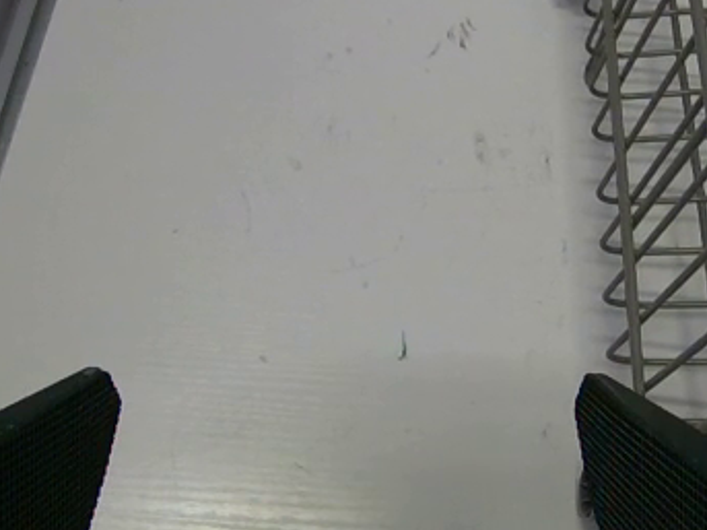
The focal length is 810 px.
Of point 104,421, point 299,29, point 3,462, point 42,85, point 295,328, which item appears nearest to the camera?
point 3,462

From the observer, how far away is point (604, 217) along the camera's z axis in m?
0.448

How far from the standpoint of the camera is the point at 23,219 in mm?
426

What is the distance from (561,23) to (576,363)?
0.757ft

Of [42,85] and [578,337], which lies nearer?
[578,337]

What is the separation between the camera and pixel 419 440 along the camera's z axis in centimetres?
38.3

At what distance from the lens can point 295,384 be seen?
0.392m

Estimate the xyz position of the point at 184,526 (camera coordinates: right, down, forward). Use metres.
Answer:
(-0.075, 0.117, 0.358)

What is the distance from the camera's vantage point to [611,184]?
0.458 meters

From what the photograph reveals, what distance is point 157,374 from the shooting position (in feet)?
1.281

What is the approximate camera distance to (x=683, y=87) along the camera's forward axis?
490 millimetres

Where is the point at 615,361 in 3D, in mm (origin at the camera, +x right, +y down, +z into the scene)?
(134, 50, 408)

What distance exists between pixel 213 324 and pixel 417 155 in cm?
15.0

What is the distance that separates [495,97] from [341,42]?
0.100 m

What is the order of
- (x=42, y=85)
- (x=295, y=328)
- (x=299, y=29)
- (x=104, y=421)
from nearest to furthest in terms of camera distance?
1. (x=104, y=421)
2. (x=295, y=328)
3. (x=42, y=85)
4. (x=299, y=29)

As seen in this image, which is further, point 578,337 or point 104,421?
point 578,337

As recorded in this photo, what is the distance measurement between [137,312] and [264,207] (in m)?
0.088

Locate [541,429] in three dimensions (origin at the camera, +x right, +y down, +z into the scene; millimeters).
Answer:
(91, 80, 388)

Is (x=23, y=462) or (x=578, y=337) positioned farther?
(x=578, y=337)

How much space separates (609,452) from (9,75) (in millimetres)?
454

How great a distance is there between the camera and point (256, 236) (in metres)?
0.429

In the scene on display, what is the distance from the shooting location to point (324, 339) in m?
0.404

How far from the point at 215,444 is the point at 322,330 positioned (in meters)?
0.077
